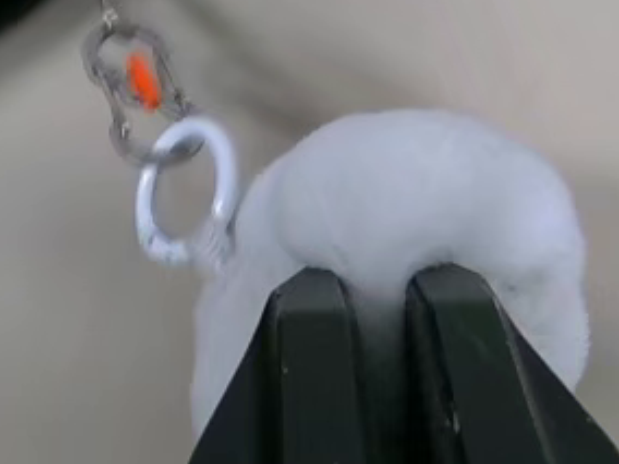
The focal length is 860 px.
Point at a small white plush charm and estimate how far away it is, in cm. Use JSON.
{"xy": [439, 212], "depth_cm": 9.1}
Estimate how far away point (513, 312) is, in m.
0.093
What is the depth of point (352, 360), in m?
0.073
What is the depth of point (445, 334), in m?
0.075
